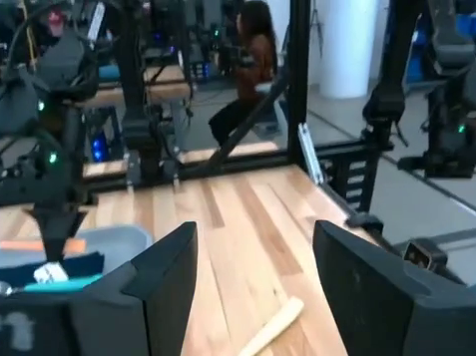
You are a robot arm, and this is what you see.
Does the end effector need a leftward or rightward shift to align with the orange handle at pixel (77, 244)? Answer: left
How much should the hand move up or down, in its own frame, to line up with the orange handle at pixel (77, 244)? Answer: down by 18 centimeters
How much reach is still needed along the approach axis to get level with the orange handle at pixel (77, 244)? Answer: 29 centimeters
